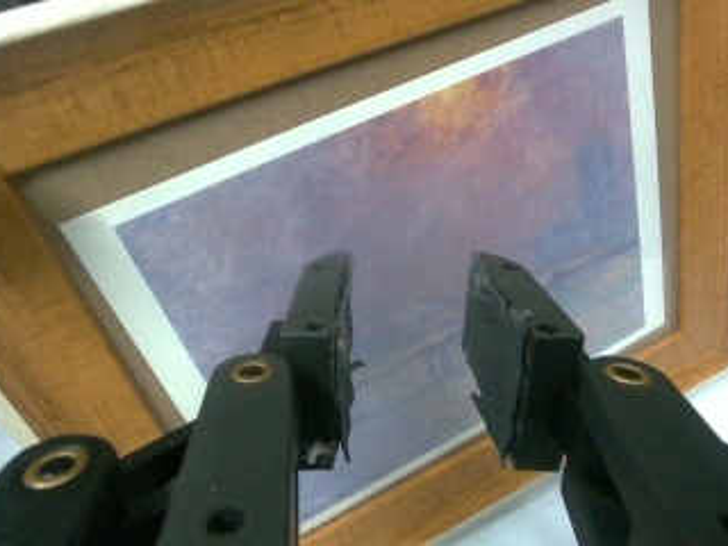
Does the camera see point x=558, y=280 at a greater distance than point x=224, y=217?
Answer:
yes
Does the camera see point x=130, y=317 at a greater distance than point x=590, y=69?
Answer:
no
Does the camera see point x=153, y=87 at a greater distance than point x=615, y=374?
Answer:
yes
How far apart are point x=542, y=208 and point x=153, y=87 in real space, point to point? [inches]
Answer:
4.7
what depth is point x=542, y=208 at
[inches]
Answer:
6.3
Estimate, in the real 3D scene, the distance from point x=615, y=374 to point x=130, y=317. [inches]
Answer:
3.6
